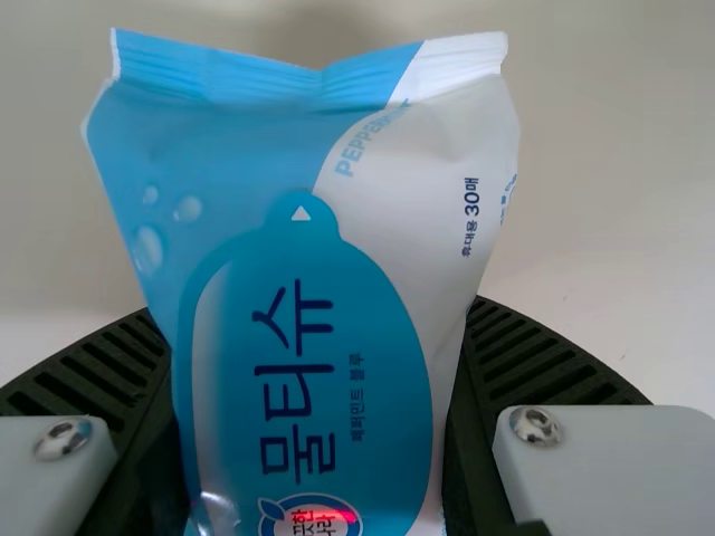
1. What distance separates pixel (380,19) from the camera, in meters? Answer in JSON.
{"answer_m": 0.133}
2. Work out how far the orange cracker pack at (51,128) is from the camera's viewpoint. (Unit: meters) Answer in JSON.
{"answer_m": null}
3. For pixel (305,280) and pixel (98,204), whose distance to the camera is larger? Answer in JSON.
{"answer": "pixel (98,204)"}
